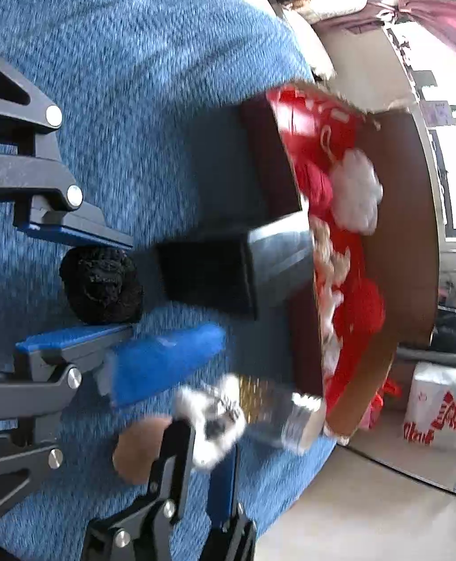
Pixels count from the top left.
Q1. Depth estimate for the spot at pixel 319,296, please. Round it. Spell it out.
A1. twelve inches

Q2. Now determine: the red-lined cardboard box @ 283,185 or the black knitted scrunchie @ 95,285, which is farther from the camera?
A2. the red-lined cardboard box

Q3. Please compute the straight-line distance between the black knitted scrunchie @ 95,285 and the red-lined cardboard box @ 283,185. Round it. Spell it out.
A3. six inches

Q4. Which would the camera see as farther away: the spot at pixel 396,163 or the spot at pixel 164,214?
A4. the spot at pixel 396,163

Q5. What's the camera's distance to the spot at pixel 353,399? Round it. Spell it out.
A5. twelve inches

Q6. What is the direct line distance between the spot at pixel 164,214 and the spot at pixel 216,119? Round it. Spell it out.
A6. four inches

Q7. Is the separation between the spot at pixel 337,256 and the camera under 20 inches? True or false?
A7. true

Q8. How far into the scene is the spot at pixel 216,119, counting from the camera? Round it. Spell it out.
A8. seven inches

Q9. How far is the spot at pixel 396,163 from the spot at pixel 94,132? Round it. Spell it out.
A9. sixteen inches

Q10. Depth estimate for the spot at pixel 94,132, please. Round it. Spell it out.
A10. five inches

